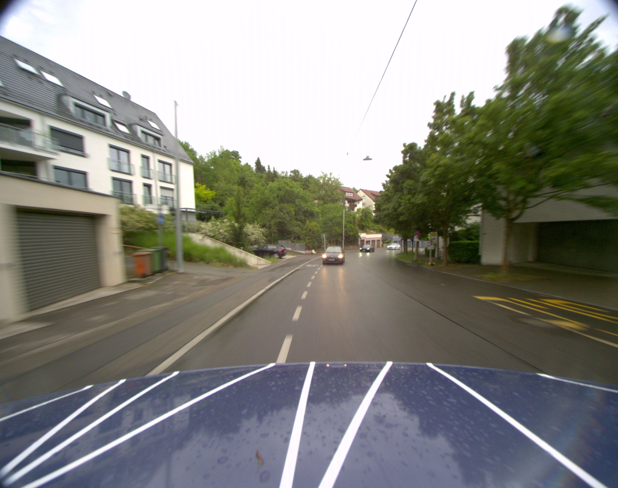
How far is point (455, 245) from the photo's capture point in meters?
20.1

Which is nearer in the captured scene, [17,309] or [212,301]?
[17,309]

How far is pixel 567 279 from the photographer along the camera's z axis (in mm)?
9796

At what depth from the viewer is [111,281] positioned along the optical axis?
290 inches

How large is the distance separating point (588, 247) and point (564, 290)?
223 inches

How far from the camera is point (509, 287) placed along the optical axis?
358 inches

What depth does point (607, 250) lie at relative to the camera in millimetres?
10343

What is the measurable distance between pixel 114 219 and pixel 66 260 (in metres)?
1.94

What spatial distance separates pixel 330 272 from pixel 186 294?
27.5ft

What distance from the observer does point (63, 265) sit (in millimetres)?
6024

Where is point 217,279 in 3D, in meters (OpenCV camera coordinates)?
(-4.22, 1.65, 10.52)

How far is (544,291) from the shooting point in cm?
800

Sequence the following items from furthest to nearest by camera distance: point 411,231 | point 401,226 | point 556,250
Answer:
1. point 401,226
2. point 411,231
3. point 556,250

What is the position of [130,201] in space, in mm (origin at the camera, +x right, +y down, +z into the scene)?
(-17679, -4232, 22940)

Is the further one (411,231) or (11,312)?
(411,231)

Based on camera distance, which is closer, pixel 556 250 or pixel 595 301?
pixel 595 301

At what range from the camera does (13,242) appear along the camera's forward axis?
192 inches

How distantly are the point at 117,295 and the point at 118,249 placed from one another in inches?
62.3

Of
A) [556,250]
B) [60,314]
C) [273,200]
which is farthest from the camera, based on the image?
[273,200]

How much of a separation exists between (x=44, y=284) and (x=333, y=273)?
1111 centimetres

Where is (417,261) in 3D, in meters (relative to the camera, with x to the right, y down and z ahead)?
(10.73, 1.71, 22.28)

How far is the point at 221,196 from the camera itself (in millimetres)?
55116

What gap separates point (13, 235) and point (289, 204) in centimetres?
3288
